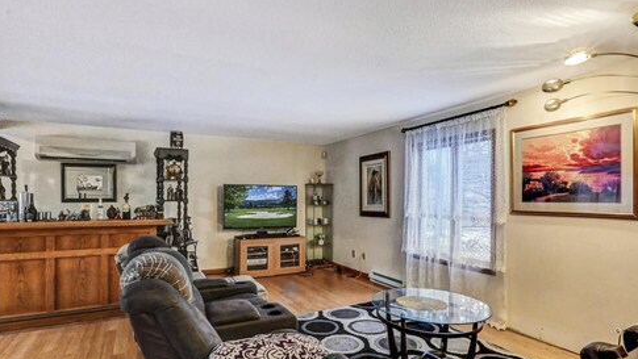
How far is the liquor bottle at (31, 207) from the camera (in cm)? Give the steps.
Edge pixels: (31, 193), (31, 221)
True span ≈ 29.4 cm
Span in pixels = 221 − 193 = 28 px
Focal length ≈ 340 px
Depth = focal length × true span / span in pixels = 340 × 29.4 / 28 = 357.0 cm
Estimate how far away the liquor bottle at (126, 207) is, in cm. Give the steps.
Edge pixels: (125, 193), (126, 219)
True span ≈ 31.6 cm
Span in pixels = √((126 − 125)² + (219 − 193)²) = 26 px
Depth = focal length × true span / span in pixels = 340 × 31.6 / 26 = 413.2 cm
